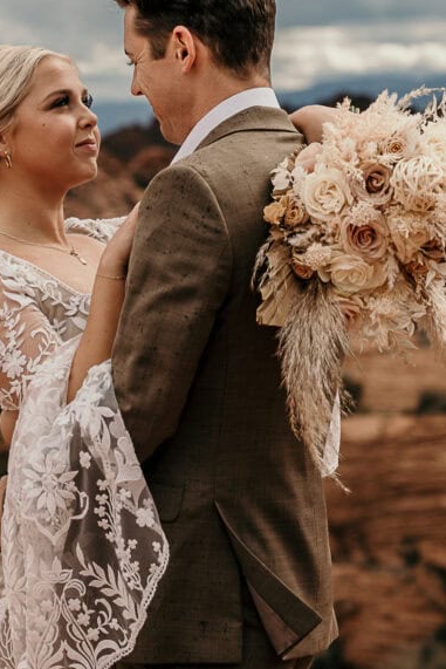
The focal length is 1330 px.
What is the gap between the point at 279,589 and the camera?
2.57 m

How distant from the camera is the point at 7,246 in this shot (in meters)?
3.37

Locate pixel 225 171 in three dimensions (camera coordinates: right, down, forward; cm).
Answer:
(0, -30, 247)

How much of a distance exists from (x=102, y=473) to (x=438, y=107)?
944mm

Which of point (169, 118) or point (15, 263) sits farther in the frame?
point (15, 263)

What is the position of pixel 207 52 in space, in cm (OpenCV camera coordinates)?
(-3, -55, 259)

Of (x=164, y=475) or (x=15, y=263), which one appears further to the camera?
(x=15, y=263)

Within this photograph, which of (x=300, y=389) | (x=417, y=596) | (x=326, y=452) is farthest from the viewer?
(x=417, y=596)

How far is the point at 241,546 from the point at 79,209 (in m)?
32.0

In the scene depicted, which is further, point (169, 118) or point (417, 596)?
point (417, 596)

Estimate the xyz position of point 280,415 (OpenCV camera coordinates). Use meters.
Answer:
(0.11, 0.16, 2.62)

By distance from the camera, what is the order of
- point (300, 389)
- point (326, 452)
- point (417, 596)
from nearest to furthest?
point (300, 389), point (326, 452), point (417, 596)

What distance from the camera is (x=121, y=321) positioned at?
8.22 ft

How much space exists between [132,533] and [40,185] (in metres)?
1.21

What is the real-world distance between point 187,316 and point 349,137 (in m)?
0.44

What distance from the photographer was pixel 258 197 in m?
2.49

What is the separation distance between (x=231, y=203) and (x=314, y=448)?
19.3 inches

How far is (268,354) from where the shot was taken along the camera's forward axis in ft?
8.43

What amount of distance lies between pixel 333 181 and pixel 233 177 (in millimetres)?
214

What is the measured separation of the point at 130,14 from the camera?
2.66m

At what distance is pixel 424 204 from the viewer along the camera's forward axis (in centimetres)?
230

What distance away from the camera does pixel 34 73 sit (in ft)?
11.1

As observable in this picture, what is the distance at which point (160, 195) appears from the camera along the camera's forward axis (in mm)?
2458
